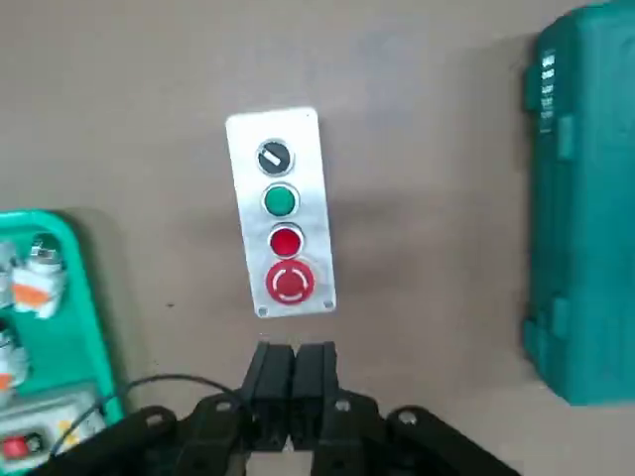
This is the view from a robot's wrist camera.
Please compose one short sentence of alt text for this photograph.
A robot gripper faces a metal panel of buttons and a switch, with a green tray to the left and a green case to the right.

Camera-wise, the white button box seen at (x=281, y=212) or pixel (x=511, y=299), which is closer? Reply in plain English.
The white button box seen at (x=281, y=212) is in front.

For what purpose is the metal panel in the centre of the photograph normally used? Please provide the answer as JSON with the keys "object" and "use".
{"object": "control panel", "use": "operating and stopping equipment"}

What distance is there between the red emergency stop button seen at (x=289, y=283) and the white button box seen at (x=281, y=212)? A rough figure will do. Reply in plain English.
Just about 0.06 meters.

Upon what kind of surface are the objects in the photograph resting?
A plain, brownish-grey flat surface.

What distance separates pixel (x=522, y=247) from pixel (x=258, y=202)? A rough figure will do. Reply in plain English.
About 0.27 meters.

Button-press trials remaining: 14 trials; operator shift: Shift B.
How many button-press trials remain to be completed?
There are 14 trials remaining.

